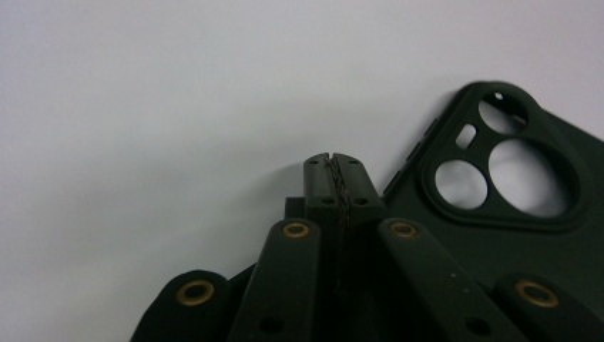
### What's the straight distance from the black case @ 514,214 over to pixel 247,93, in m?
About 0.106 m

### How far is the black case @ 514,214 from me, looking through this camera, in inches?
About 3.9 in

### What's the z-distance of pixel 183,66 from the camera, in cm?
About 13.2 cm

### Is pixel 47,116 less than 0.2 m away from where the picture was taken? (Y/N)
Y

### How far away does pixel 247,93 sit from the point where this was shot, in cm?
About 12.7 cm

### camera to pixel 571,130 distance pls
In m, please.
About 0.111 m

